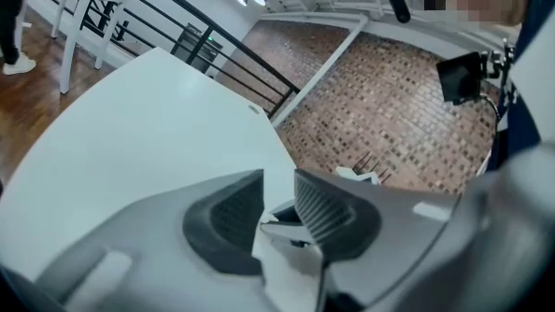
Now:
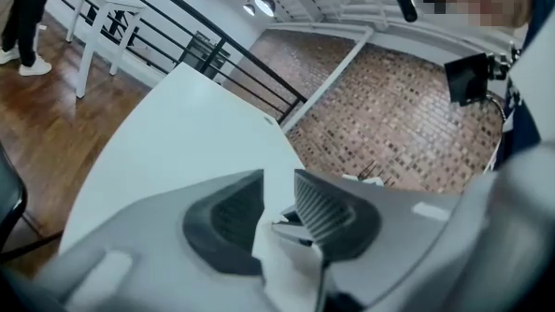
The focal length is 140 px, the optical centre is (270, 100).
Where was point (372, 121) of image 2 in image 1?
[367, 112]
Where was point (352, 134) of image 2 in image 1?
[347, 125]
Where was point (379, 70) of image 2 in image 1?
[374, 59]
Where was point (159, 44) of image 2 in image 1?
[149, 38]
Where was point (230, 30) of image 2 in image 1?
[222, 21]
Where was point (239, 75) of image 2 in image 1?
[232, 67]
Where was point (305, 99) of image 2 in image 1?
[297, 89]
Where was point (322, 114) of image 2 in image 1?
[316, 104]
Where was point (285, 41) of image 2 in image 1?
[278, 31]
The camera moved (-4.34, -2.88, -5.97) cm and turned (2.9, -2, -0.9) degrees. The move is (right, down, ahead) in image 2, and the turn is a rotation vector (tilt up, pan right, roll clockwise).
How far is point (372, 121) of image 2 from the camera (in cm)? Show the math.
Match in image 1: (367, 112)
Lens distortion: too large to triangulate
Depth by eye ≈ 130.1 cm
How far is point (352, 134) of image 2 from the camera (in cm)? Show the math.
Match in image 1: (347, 125)
Lens distortion: too large to triangulate
Depth by eye ≈ 139.6 cm
